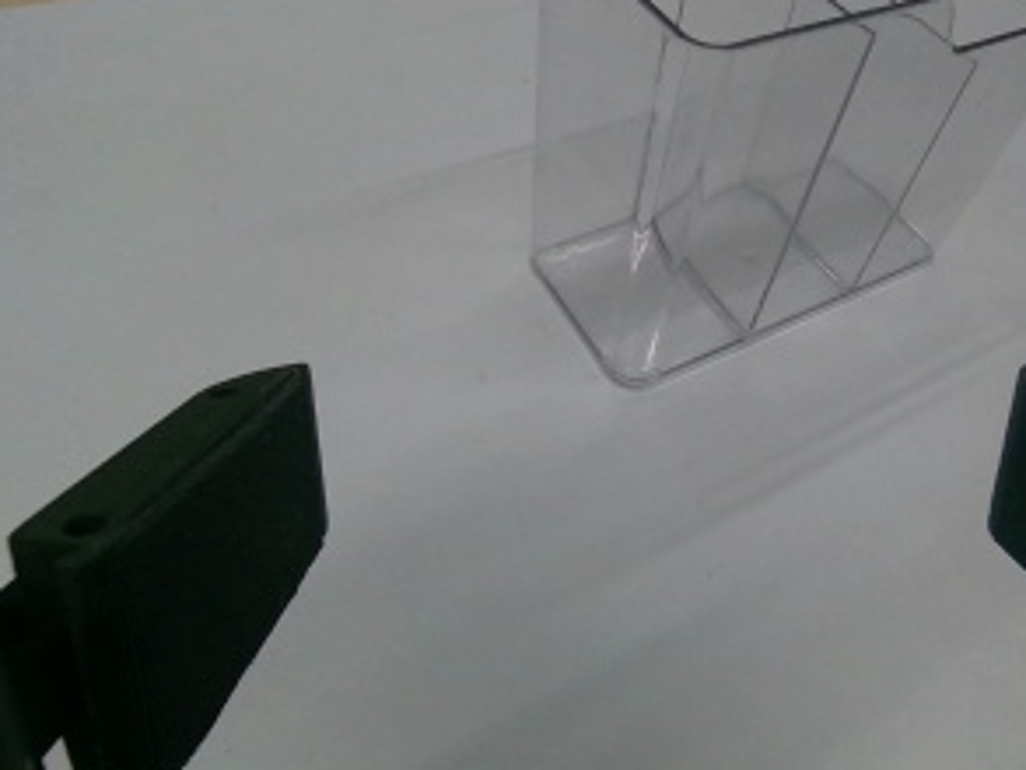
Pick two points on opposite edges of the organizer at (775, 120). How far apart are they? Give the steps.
True size ≈ 13.0 cm
Edges: (537, 178), (982, 178)
Size in the image = 982 − 537 = 445 px
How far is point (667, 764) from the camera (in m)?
0.156
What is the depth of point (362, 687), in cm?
15.8
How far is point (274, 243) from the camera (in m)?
0.226
